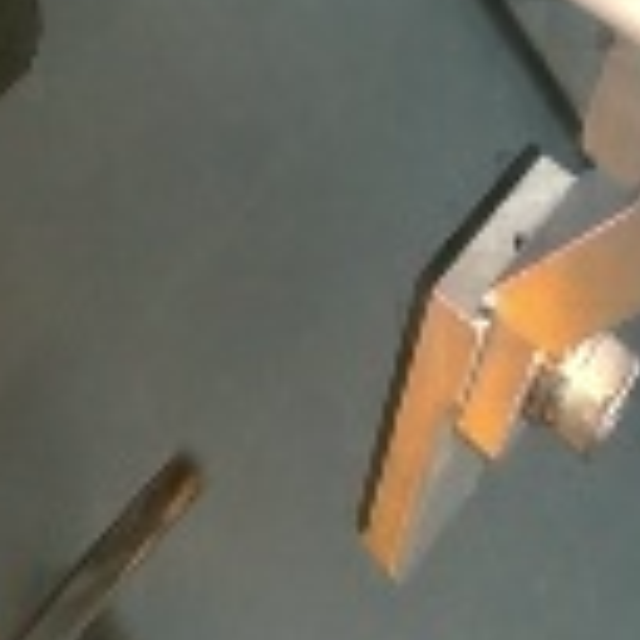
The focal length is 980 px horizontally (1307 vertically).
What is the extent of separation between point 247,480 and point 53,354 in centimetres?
5.7

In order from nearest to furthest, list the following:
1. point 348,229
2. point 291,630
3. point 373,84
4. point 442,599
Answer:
point 291,630
point 442,599
point 348,229
point 373,84

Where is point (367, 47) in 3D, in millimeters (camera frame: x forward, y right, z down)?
(325, 13, -64)

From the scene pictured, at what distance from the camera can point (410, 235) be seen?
31.0cm

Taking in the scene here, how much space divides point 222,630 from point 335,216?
102 mm

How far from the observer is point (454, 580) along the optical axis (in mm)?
282

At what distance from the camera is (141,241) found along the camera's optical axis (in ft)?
0.869

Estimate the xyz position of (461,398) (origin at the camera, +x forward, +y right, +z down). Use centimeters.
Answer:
(11.7, 1.6, 0.7)

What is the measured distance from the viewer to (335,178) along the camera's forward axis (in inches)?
11.94

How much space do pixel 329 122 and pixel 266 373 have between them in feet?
0.225

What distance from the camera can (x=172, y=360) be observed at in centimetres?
25.8

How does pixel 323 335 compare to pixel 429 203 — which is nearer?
pixel 323 335

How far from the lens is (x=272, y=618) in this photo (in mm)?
251

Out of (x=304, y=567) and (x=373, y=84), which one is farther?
(x=373, y=84)

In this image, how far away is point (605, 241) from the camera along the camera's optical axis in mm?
102

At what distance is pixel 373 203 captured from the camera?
30.7 cm

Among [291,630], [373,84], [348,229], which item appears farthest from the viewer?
[373,84]

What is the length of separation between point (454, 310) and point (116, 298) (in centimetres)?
15.8

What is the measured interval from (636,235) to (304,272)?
19.1cm

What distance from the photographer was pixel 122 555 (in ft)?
0.549

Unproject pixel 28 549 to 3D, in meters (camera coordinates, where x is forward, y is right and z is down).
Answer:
(0.225, -0.069, 0.041)

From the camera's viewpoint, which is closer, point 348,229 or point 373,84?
point 348,229
